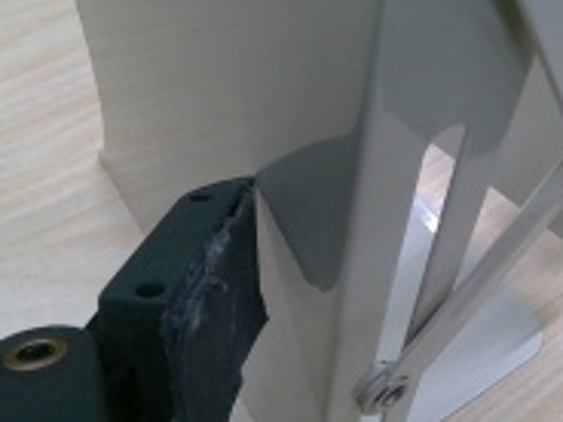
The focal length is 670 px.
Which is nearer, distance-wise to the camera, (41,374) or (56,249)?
(41,374)

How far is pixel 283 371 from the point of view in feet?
0.448

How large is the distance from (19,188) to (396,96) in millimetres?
186

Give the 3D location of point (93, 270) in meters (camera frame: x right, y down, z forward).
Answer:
(-0.054, 0.018, 0.209)

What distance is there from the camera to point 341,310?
0.312ft

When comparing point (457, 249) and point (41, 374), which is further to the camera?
point (457, 249)

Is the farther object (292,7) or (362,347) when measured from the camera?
(362,347)

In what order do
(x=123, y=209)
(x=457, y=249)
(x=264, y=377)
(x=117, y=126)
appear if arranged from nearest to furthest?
(x=457, y=249)
(x=264, y=377)
(x=117, y=126)
(x=123, y=209)

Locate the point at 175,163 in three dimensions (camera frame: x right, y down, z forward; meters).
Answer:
(-0.023, -0.011, 0.159)

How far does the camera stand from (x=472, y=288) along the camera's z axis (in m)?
0.118

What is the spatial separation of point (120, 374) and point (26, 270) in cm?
14.9

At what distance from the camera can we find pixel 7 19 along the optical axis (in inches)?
11.55

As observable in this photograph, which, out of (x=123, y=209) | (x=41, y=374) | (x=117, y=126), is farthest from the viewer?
(x=123, y=209)

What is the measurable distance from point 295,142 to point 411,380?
0.219ft

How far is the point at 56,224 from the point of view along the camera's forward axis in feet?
0.725

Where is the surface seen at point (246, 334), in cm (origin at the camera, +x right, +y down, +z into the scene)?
(-0.4, 1.7, 9.5)

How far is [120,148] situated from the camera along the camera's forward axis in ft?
0.670

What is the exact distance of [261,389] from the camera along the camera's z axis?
162 millimetres

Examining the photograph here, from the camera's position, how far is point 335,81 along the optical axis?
0.076 m

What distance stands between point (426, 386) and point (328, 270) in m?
0.101

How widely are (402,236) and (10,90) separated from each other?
21.5 cm

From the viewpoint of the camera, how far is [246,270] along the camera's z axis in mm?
95
